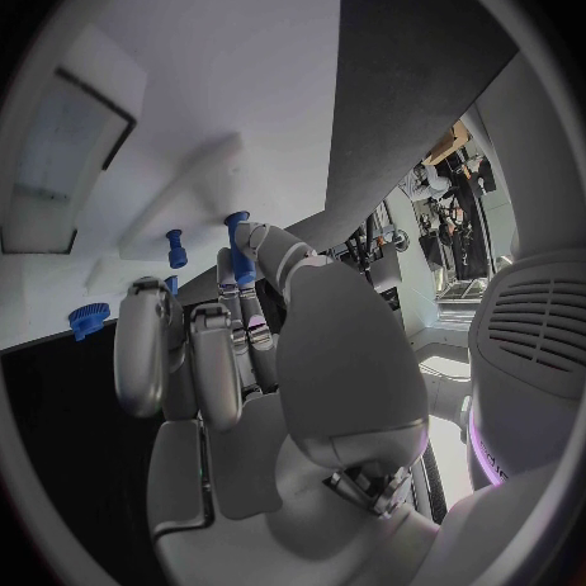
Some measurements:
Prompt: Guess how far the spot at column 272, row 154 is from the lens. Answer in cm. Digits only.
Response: 9

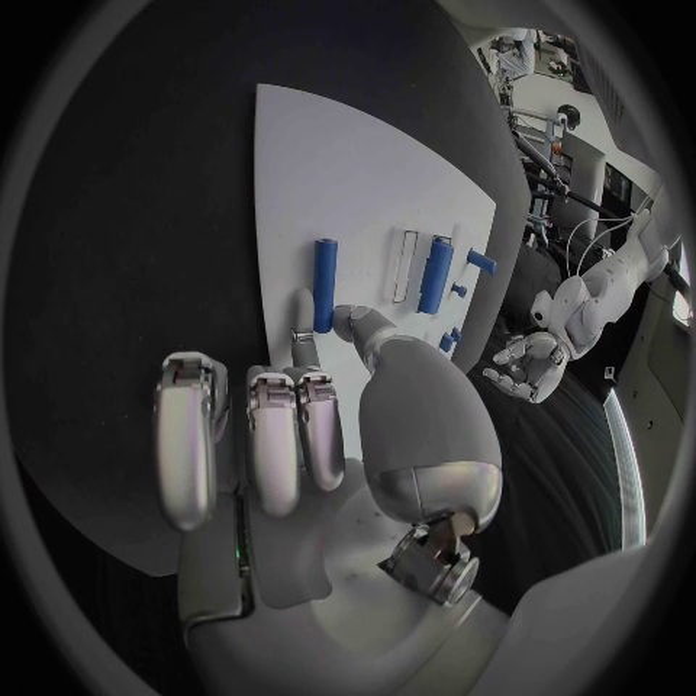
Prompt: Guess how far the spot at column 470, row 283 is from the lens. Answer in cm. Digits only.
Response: 29

